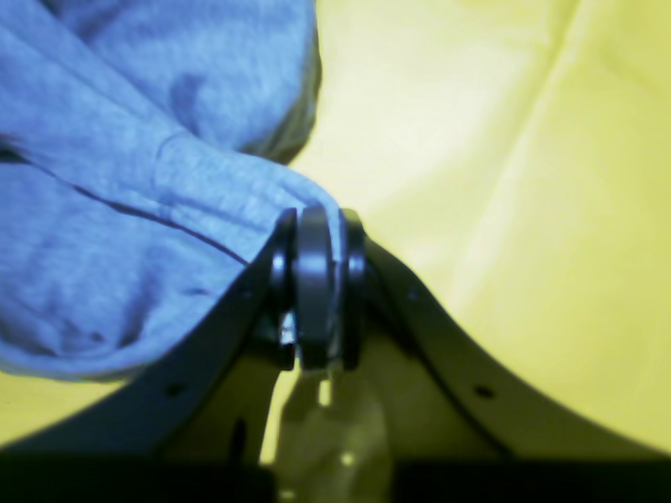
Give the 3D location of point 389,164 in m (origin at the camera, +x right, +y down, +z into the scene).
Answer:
(0.031, -0.049, 0.219)

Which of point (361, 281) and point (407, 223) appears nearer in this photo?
point (361, 281)

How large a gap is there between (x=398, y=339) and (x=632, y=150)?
0.836 feet

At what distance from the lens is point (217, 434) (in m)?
0.060

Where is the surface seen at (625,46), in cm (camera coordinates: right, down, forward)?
(19.1, -13.5, 25.6)

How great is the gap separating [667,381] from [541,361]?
0.079m

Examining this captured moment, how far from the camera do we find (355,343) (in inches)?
3.80

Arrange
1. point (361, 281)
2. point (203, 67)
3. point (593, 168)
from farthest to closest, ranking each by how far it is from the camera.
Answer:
1. point (593, 168)
2. point (203, 67)
3. point (361, 281)

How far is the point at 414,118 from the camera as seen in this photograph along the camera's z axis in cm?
22.6

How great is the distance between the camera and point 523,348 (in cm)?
21.6

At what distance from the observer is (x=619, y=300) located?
0.748ft

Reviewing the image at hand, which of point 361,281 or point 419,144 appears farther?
point 419,144

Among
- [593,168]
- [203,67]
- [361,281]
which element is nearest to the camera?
[361,281]

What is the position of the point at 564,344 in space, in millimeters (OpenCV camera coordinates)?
(129, 52, 220)

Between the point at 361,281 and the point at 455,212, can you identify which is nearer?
the point at 361,281

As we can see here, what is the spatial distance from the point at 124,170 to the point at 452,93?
7.30 inches

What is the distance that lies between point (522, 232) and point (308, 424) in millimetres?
161

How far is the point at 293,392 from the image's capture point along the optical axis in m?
0.196

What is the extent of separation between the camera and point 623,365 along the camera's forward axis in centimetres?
22.3

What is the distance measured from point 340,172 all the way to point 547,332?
14.7 cm

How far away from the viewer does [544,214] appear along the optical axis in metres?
0.229

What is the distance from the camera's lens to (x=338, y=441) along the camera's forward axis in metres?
0.195

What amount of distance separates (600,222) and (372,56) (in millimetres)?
169
